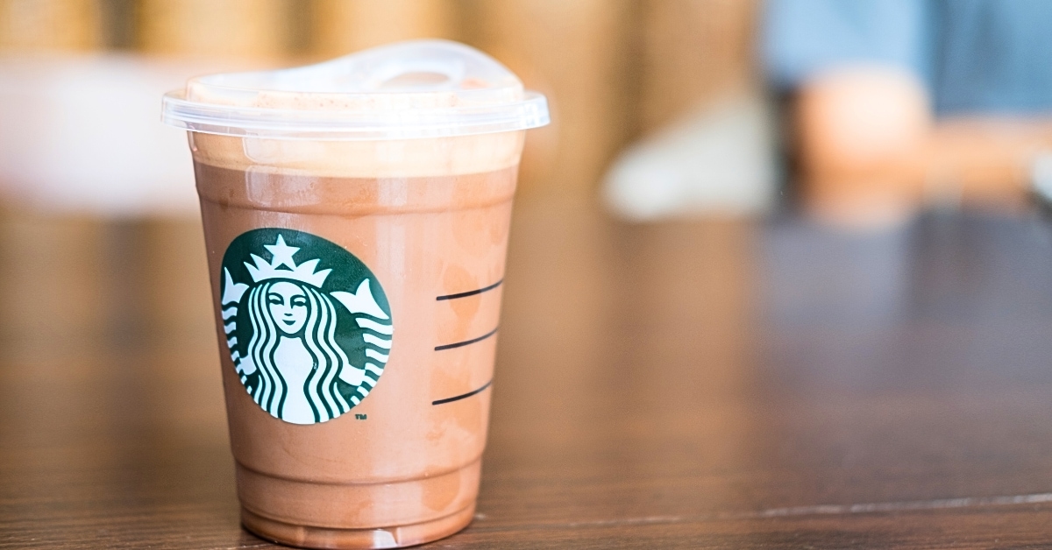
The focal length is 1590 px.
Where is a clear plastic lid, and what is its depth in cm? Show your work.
Position in the image: (364, 97)
Endpoints: (165, 106), (543, 97)
Size in the image = sqrt((543 - 165)**2 + (106 - 97)**2) = 378 px
Actual size ~ 9.8 cm
Depth = focal length * actual size / size in the image = 1590 * 9.8 / 378 = 41.2 cm
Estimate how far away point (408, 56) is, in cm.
47.0
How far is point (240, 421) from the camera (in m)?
0.429
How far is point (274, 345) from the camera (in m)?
0.412
